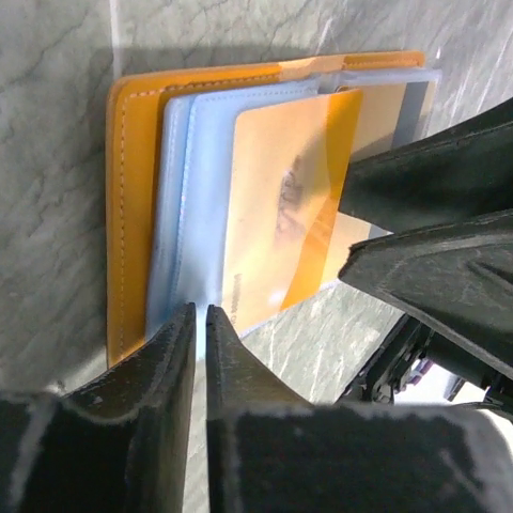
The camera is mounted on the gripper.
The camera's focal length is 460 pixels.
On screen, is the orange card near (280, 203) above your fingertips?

yes

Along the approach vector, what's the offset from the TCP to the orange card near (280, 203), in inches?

1.3 inches

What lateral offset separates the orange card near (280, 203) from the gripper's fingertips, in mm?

26 millimetres to the right

